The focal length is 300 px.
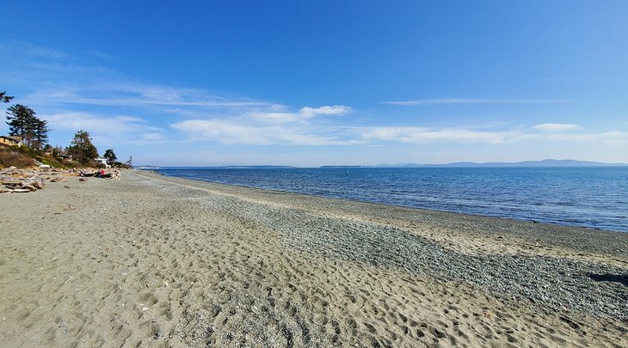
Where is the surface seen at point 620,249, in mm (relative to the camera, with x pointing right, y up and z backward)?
(13783, -3402, -13289)

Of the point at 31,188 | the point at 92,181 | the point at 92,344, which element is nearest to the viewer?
the point at 92,344

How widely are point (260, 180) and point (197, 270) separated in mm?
68079

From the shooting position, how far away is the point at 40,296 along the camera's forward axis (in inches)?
227

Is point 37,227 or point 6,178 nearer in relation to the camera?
point 37,227

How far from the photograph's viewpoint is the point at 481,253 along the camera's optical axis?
11.2 meters

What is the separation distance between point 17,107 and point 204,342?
9975 centimetres

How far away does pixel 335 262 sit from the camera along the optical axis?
9.05m

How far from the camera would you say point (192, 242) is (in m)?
10.1

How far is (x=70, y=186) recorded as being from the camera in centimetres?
2741

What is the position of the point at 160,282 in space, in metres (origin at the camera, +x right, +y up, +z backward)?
(-3.49, -2.46, -6.71)

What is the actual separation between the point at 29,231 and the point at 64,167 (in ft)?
190

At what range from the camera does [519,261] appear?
33.7ft

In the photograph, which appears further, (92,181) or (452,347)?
(92,181)

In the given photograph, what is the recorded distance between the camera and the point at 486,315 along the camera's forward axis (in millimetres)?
6203

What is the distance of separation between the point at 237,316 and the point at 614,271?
39.5ft

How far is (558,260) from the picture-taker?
1062cm

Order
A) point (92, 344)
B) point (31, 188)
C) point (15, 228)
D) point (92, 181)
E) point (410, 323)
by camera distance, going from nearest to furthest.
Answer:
1. point (92, 344)
2. point (410, 323)
3. point (15, 228)
4. point (31, 188)
5. point (92, 181)

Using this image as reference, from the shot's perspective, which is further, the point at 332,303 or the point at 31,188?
the point at 31,188

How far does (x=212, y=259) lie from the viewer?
844cm

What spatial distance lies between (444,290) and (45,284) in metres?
9.09

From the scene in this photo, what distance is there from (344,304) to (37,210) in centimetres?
1582

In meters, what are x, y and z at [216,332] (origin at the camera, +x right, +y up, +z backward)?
(-1.64, -2.66, -4.97)
